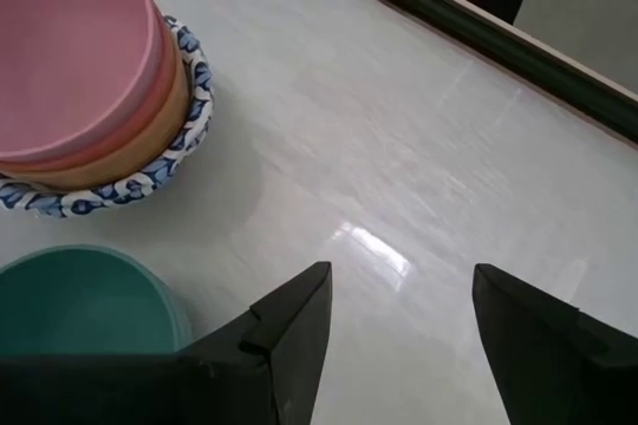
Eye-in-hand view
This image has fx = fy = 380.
Lining my fingers up with the dark green bowl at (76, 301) takes a sideways move of 22.2 cm to the left.
To be level with the dark green bowl, the gripper must still advance 14.1 cm.
